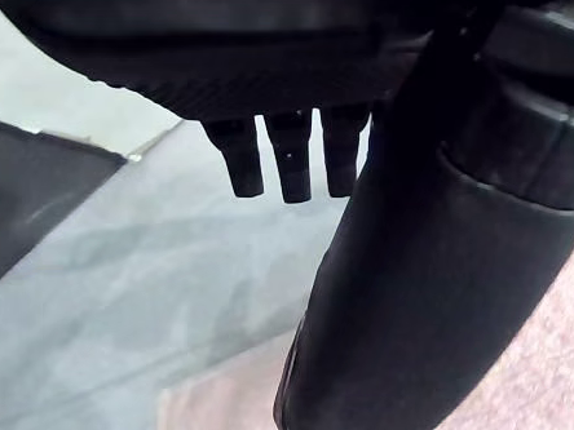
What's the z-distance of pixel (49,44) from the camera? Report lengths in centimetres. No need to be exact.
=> 6
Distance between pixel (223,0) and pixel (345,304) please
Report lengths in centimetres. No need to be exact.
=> 5
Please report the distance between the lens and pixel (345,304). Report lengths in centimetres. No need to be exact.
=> 7
